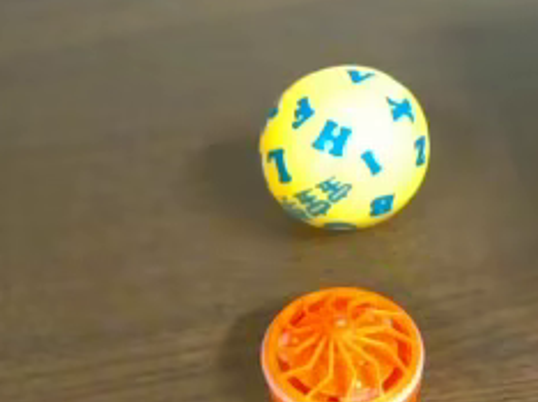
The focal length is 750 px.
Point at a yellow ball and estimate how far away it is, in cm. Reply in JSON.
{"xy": [343, 136], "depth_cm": 26.8}
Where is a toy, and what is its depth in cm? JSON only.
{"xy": [343, 343], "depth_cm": 24.3}
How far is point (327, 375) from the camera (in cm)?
23.7
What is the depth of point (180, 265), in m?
0.32
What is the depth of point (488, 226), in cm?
30.4
